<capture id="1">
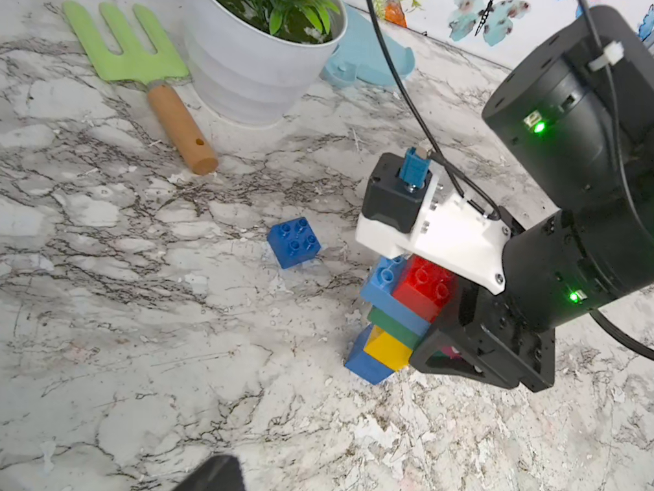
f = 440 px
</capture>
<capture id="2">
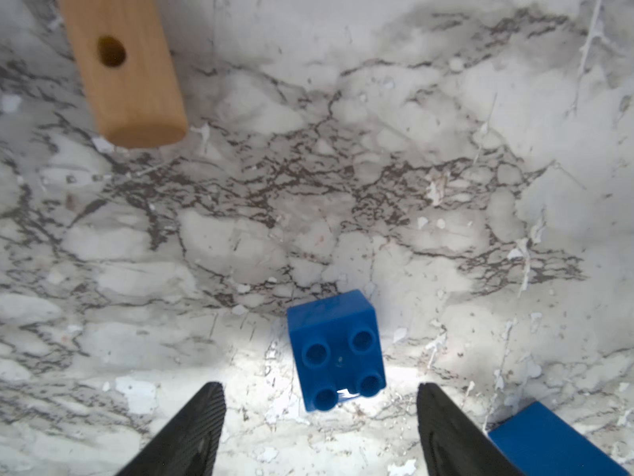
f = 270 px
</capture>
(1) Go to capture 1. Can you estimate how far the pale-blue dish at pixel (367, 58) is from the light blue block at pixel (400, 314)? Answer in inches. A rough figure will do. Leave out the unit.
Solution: 16
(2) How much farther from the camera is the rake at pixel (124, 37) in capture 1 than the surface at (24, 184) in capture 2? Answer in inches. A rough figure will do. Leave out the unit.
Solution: 14
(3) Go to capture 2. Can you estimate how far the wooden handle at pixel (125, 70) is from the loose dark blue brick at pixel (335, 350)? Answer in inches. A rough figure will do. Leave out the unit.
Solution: 4
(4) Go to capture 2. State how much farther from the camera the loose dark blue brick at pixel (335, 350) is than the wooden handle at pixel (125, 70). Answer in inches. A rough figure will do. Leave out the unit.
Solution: 1
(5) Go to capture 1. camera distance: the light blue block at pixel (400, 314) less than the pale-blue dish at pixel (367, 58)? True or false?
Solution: True.
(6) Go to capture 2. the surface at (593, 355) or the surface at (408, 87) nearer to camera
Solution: surface at (408, 87)
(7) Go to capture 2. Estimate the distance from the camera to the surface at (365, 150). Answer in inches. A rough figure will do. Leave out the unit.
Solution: 4
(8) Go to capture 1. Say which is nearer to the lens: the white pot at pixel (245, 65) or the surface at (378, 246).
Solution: surface at (378, 246)
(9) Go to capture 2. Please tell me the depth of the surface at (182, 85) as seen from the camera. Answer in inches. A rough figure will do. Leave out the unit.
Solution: 4
